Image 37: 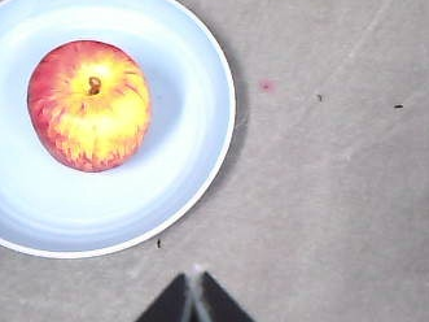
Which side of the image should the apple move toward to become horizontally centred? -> Right
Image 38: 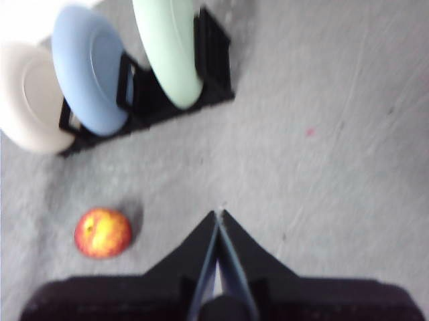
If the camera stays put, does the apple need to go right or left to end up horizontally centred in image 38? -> Right
